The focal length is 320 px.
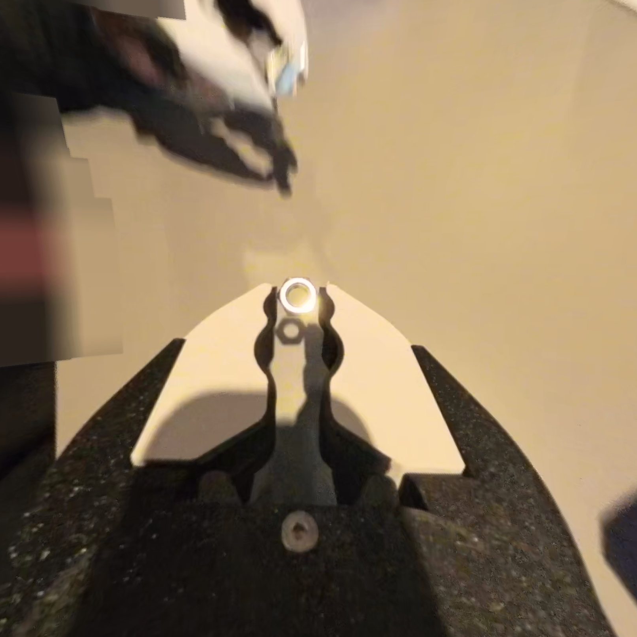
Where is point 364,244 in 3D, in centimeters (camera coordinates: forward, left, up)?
(21.4, -3.0, 5.0)

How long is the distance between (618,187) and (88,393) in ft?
1.200

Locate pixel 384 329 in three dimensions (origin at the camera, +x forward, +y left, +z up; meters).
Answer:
(0.099, -0.020, -0.003)

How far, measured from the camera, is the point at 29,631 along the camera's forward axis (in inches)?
1.50

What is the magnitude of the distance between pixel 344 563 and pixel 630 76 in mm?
423

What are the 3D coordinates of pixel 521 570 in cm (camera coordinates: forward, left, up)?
(5.1, -3.0, -3.7)

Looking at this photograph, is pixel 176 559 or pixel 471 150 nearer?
pixel 176 559

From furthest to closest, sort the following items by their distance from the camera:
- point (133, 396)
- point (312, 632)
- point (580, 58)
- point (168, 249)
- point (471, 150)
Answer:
point (580, 58)
point (471, 150)
point (168, 249)
point (133, 396)
point (312, 632)

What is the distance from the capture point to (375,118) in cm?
26.6

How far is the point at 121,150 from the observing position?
25.4 cm

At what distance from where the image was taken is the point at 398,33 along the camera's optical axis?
316 mm

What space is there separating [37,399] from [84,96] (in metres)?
0.276

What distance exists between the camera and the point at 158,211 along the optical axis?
0.227m

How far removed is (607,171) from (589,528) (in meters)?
0.231

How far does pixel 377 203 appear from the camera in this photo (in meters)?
0.229

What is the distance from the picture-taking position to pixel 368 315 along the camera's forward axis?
10.5 centimetres

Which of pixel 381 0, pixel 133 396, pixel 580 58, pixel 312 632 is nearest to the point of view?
pixel 312 632

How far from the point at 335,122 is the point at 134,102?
196 mm

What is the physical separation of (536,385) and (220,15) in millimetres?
290

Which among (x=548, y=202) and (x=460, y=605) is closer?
(x=460, y=605)

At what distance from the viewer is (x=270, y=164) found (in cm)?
24.6

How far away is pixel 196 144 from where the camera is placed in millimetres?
256
